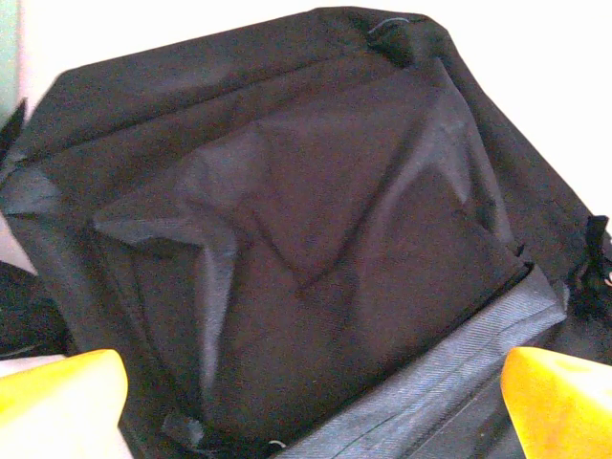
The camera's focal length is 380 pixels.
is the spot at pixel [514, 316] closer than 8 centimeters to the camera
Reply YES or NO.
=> NO
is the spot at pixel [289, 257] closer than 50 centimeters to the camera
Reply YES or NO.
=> YES
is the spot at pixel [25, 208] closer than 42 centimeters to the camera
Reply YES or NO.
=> YES
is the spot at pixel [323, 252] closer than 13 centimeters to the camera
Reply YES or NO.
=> NO
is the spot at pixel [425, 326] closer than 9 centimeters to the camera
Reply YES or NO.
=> NO
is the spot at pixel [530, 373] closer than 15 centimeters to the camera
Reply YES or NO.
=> YES
